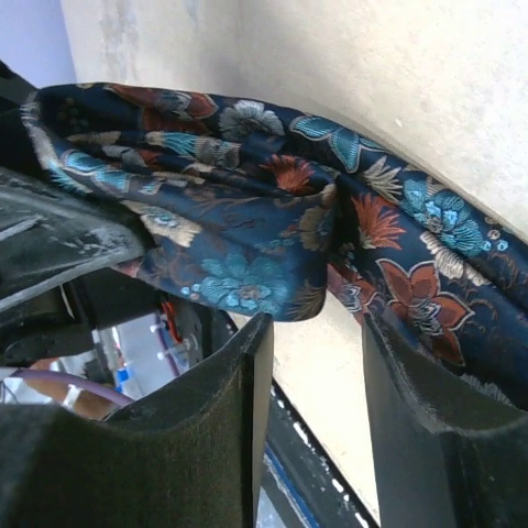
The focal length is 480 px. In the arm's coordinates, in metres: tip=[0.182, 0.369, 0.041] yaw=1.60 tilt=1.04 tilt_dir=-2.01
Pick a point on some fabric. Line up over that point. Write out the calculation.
Fabric: at (288, 213)
Spot straight below the gripper: (362, 303)
Error right in the picture ≈ -0.010 m
Error up in the picture ≈ 0.033 m
Picture right, in the arm's axes = (cos(yaw), sin(yaw)) = (cos(1.60), sin(1.60)) = (-0.029, 1.000)
Picture up, in the arm's axes = (-sin(yaw), cos(yaw)) = (-1.000, -0.029)
Move = error right × picture right + error up × picture up = -0.010 × (-0.029, 1.000) + 0.033 × (-1.000, -0.029) = (-0.033, -0.011) m
Goal = tip + move = (0.182, 0.369) + (-0.033, -0.011) = (0.149, 0.358) m
Length of the move = √((-0.033)² + (-0.011)²) = 0.035 m
Lined up before the move (within 0.02 m)? 0.035 ≥ 0.02, so no
